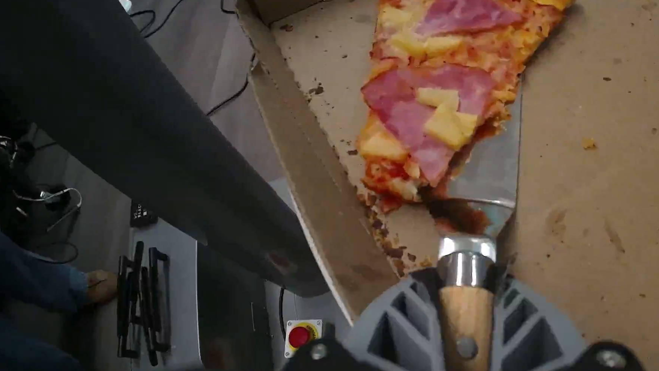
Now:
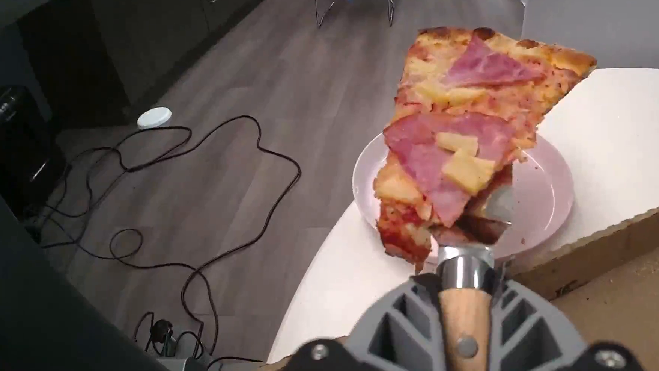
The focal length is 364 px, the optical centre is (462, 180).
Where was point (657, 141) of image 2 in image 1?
out of view
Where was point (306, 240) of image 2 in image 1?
hidden
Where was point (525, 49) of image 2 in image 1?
moved
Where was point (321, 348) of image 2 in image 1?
on the gripper
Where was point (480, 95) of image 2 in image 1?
moved
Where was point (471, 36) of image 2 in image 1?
moved
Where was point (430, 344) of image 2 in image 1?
on the gripper
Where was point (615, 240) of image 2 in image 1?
out of view
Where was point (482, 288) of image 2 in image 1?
on the gripper
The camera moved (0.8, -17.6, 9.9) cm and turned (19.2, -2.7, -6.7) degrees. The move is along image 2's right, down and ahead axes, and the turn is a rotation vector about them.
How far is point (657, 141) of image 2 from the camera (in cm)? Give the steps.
Match in image 1: out of view, so can't triangulate
Depth ≈ 39.8 cm
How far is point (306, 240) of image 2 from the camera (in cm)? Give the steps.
Match in image 1: hidden, so can't triangulate
Depth ≈ 121.2 cm
